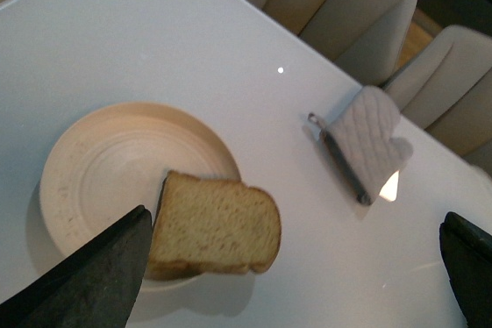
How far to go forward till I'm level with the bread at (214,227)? about 20.8 cm
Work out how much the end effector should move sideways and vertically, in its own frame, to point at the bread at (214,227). 6.0 cm left, then 19.6 cm down
